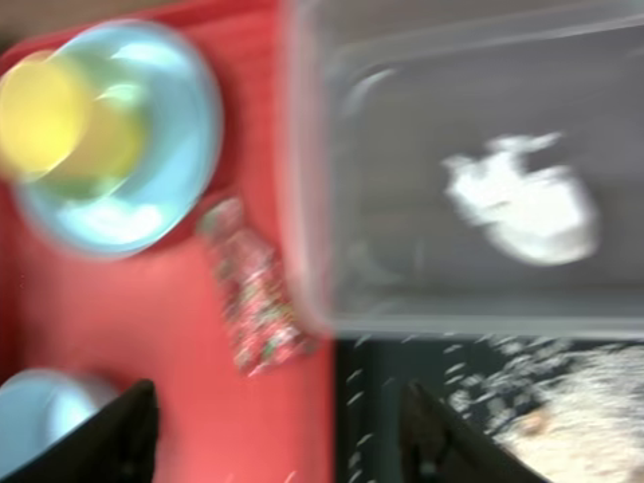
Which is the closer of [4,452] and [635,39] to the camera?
[635,39]

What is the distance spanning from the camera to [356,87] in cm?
31.3

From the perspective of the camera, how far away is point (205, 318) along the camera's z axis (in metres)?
0.332

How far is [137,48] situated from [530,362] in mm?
366

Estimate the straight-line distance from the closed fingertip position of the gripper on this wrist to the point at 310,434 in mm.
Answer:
245

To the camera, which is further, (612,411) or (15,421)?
(15,421)

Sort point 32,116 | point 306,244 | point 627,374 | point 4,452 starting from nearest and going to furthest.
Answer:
point 306,244, point 32,116, point 627,374, point 4,452

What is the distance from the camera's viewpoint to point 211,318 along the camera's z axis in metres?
0.331

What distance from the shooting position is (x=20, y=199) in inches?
14.22

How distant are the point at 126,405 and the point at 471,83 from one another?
0.297 meters

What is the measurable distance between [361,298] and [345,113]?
5.19 inches

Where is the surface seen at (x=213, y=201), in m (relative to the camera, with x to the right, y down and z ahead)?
(-0.083, -0.030, 0.329)

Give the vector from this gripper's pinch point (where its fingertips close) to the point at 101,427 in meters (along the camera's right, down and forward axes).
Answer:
(-0.025, -0.005, -0.028)

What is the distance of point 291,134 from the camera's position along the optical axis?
0.222 meters

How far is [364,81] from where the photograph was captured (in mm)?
312

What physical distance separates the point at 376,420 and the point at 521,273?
0.455 feet

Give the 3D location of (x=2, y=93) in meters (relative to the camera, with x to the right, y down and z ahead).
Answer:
(-0.210, -0.098, 0.263)

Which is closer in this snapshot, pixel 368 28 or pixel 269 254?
pixel 368 28

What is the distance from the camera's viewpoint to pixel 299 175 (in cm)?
22.0

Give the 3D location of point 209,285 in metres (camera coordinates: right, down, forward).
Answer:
(-0.087, 0.034, 0.332)

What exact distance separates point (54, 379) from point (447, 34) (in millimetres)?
381

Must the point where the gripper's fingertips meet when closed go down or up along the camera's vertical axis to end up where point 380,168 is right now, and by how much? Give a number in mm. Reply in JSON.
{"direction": "up", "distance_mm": 86}

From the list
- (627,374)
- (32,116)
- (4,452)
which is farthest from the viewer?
(4,452)

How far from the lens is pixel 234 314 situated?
327mm

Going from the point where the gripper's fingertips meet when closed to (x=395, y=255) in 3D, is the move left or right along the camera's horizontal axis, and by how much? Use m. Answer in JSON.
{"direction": "right", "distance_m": 0.060}

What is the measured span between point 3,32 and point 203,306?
0.322 meters

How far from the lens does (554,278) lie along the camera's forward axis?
0.956ft
